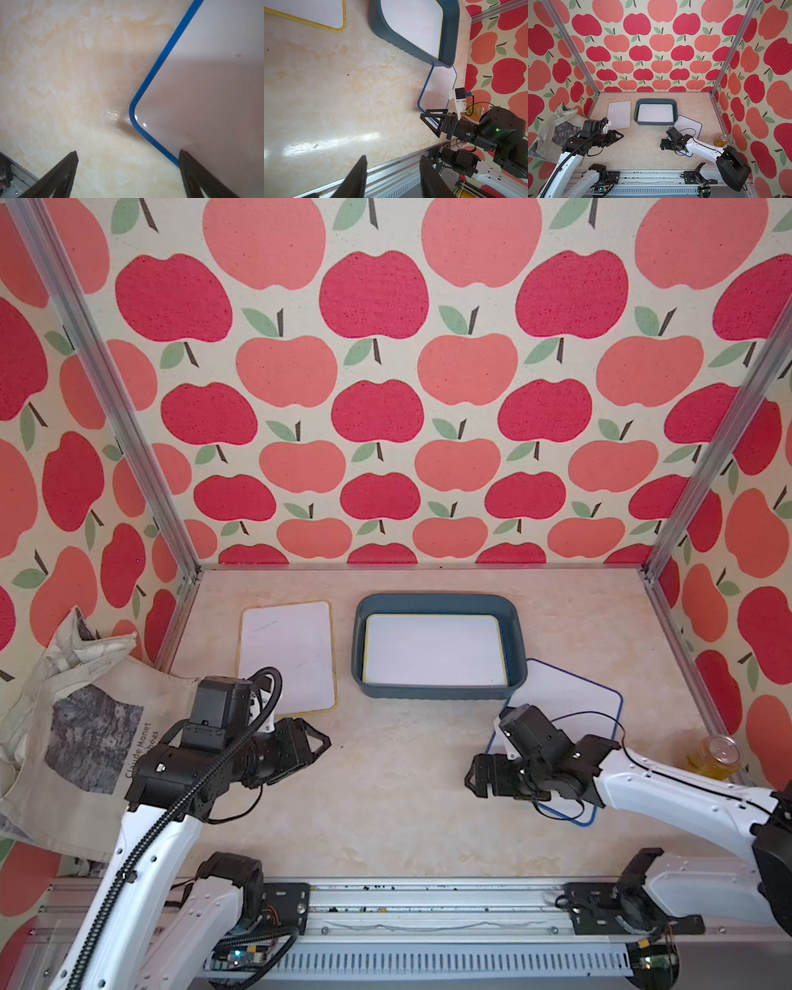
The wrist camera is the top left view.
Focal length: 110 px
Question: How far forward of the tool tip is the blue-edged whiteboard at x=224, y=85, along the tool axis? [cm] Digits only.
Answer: 1.5

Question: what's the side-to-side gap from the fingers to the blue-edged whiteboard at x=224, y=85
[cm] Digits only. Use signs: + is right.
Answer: +7.3

